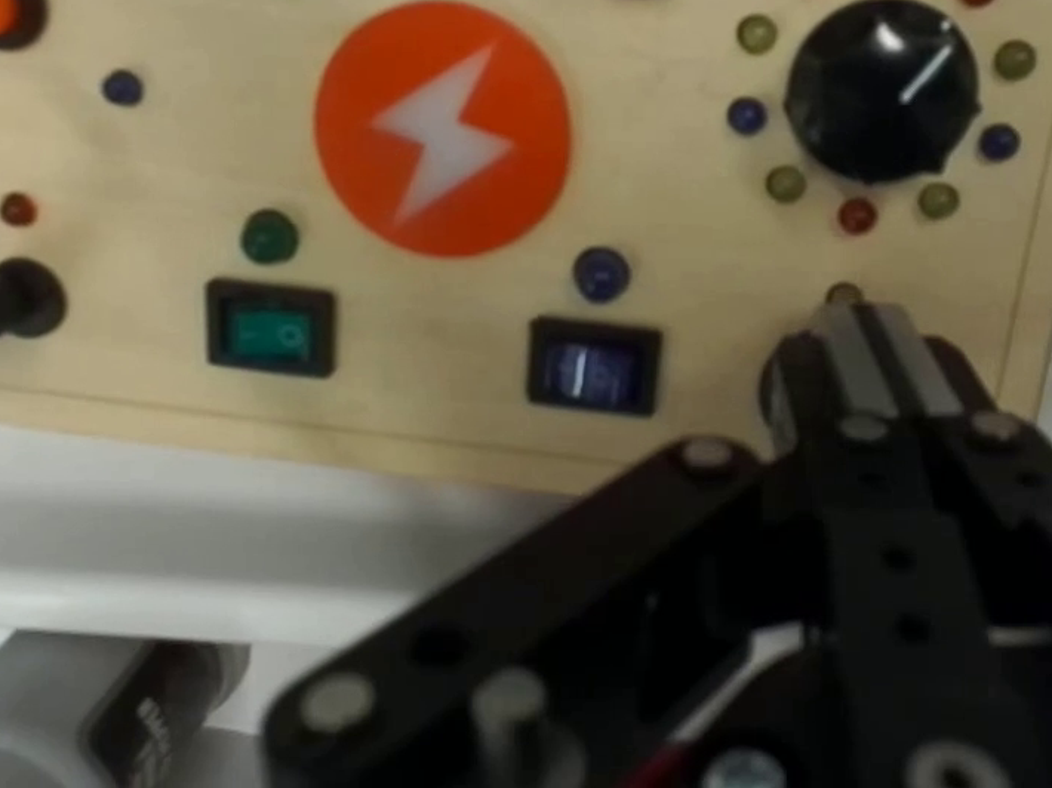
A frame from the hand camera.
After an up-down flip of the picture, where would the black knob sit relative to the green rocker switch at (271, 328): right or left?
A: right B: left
A
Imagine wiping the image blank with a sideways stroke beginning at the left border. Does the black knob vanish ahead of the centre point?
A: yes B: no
B
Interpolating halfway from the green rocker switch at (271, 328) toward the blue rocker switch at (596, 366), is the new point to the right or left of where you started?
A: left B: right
B
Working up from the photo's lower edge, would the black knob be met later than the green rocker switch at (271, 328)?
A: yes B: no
A
